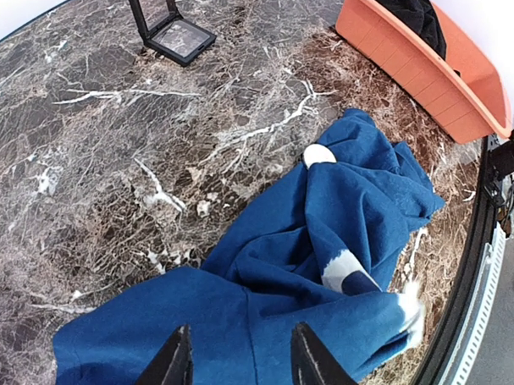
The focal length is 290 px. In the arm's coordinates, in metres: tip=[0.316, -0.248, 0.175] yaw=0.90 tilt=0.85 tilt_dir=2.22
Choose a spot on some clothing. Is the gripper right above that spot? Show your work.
Clothing: at (332, 202)
Going straight down, the gripper lands at: (204, 319)
Offset right in the picture: about 0.128 m
Offset up in the picture: about 0.101 m
Picture right, in the arm's axes = (cos(yaw), sin(yaw)) = (cos(0.90), sin(0.90)) = (0.622, 0.783)
Picture up, in the arm's axes = (-sin(yaw), cos(yaw)) = (-0.783, 0.622)
Move = offset right * picture right + offset up * picture up = 0.128 * (0.622, 0.783) + 0.101 * (-0.783, 0.622) = (0.001, 0.163) m
New position = tip + move = (0.316, -0.248) + (0.001, 0.163) = (0.317, -0.085) m
Distance to move = sqrt(0.001^2 + 0.163^2) = 0.163 m
Lined up (within 0.02 m)? 0.163 >= 0.02, so no
